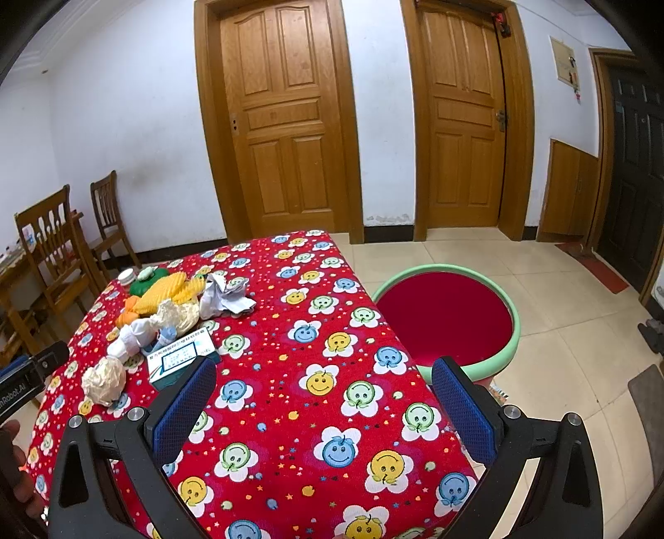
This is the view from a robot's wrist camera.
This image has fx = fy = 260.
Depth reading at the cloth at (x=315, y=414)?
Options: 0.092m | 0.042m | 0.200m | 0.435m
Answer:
0.200m
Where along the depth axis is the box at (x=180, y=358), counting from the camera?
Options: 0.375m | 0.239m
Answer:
0.239m
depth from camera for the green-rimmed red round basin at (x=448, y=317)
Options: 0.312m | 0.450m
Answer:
0.450m
